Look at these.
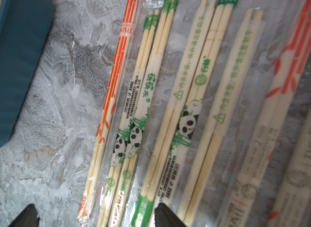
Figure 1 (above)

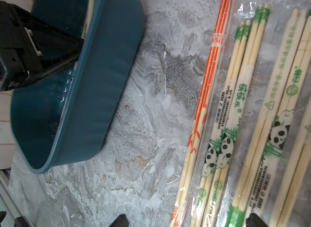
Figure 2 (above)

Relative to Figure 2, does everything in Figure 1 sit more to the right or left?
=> Left.
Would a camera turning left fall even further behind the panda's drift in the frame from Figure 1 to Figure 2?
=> Yes.
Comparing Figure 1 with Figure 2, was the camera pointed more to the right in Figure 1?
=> Yes.
